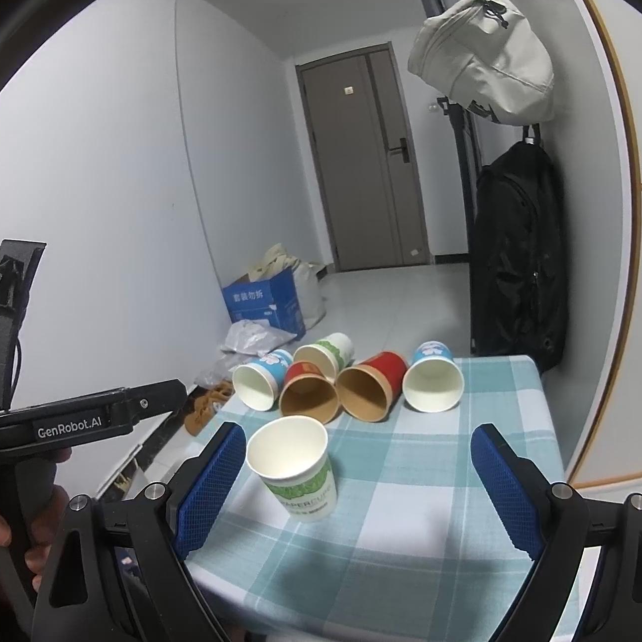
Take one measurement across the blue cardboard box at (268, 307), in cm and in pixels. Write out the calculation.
Physical span ≈ 34.2 cm
Opposite edges: (230, 316), (298, 301)
Span in the image = √((298 − 230)² + (316 − 301)²) = 70 px
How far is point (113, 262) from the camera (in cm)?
78.2
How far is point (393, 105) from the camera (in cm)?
185.3
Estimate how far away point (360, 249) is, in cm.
251.1
